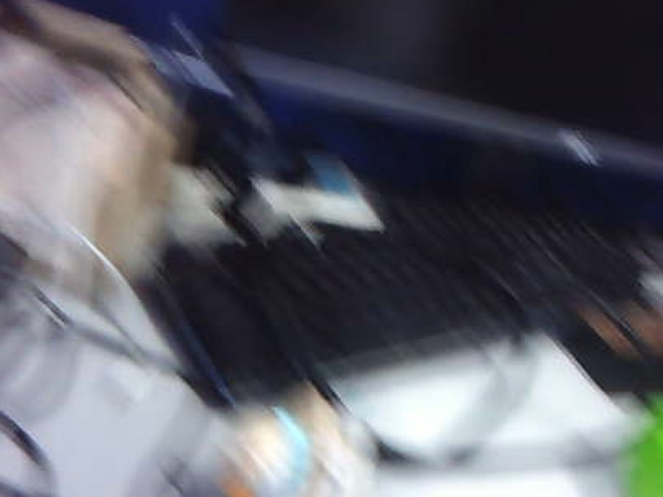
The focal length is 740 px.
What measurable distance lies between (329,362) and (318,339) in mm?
17

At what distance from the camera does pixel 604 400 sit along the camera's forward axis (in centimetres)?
55.6

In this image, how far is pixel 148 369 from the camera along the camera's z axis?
0.445 meters

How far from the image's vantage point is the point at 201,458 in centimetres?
40.0

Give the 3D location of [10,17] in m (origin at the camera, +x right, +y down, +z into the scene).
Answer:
(-0.187, -0.136, 0.451)

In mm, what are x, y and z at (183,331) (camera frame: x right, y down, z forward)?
(-89, 50, 460)

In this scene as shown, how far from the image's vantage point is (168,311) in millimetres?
471

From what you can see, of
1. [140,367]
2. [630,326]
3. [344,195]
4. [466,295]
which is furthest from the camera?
[344,195]

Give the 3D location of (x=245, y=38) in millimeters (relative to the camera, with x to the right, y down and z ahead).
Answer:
(-57, -142, 507)

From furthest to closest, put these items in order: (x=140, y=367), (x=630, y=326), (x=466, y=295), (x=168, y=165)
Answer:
(x=630, y=326), (x=466, y=295), (x=168, y=165), (x=140, y=367)

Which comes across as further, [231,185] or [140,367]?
[231,185]

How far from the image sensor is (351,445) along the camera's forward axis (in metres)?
0.357

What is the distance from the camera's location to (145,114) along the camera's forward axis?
0.464 metres

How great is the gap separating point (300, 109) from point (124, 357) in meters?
0.311

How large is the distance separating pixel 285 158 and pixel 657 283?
0.417 m

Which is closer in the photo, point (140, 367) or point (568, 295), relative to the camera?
point (140, 367)

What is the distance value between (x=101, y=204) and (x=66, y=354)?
0.301 ft

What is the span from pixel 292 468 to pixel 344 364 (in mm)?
129

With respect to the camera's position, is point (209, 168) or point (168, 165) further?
point (209, 168)

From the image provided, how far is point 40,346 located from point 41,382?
1.17 inches

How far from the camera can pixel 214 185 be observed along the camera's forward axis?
611 millimetres

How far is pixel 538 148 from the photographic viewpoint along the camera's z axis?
1.975 ft

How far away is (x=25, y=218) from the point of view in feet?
1.493
